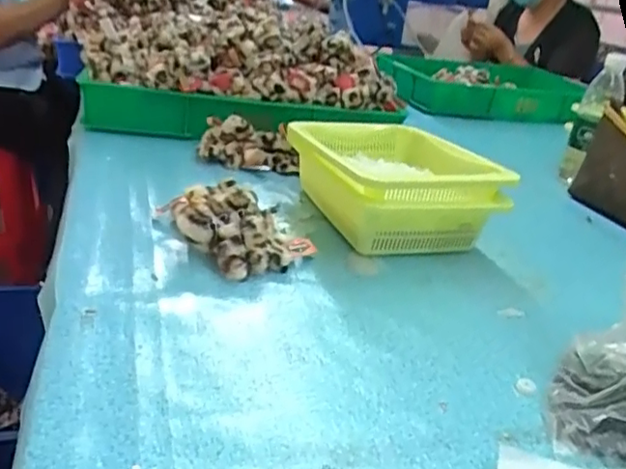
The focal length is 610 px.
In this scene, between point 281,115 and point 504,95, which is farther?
point 504,95

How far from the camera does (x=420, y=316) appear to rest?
24.12 inches

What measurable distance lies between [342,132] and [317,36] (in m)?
0.27

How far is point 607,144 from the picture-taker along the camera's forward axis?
88.2 centimetres

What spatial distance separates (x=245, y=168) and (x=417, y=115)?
0.49m

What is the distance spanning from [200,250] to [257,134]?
0.980 feet

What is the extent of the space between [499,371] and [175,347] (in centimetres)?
28.1

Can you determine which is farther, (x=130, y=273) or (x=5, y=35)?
(x=5, y=35)

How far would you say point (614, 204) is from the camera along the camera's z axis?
915 mm

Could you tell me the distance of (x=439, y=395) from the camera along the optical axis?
0.49m

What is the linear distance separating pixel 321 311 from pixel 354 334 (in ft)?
0.14

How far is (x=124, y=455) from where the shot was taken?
1.286 ft

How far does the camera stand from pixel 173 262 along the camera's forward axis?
618 mm

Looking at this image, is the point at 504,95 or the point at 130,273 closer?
the point at 130,273

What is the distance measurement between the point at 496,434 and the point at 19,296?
1.14m

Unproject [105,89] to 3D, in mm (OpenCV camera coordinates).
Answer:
(-297, -208, 868)

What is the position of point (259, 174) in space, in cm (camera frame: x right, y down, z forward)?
(-7.7, -8.7, 87.5)

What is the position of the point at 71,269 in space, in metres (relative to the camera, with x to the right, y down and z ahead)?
(-0.226, 0.033, 0.564)

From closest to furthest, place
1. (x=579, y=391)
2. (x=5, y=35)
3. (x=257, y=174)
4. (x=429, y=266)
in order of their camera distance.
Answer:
(x=579, y=391) → (x=429, y=266) → (x=257, y=174) → (x=5, y=35)

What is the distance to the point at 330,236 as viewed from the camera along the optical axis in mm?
735

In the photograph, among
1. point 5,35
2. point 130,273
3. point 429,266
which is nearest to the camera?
point 130,273

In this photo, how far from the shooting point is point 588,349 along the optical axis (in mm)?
501

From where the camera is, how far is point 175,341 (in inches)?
19.75
